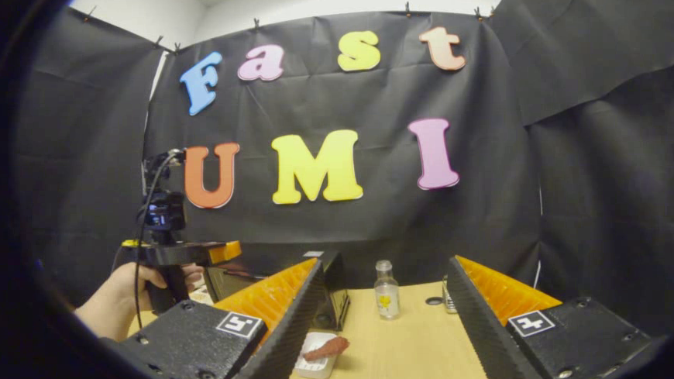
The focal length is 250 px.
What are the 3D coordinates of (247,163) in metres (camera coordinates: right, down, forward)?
(-0.357, -0.108, 0.936)

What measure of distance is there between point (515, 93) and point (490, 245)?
2.290 ft

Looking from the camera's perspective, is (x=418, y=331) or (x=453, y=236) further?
(x=453, y=236)

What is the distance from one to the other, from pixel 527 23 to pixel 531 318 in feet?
3.664

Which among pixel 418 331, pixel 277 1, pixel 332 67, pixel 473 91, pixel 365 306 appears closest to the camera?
pixel 418 331

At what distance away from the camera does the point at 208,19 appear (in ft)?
4.391

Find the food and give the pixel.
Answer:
[325,348]

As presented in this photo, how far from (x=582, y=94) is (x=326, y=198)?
0.943m

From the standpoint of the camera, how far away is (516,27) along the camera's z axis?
60.5 cm

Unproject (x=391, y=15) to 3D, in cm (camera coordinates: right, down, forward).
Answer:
(22.3, -95.3, 90.4)

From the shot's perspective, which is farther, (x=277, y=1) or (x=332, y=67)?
(x=277, y=1)

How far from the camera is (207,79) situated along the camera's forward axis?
3.010 ft

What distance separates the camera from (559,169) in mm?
562

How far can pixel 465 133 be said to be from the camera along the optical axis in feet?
2.600

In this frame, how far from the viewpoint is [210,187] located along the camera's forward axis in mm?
951

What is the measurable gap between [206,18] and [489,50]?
2.094m

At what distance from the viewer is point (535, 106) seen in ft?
2.082

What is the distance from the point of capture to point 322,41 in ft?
3.135
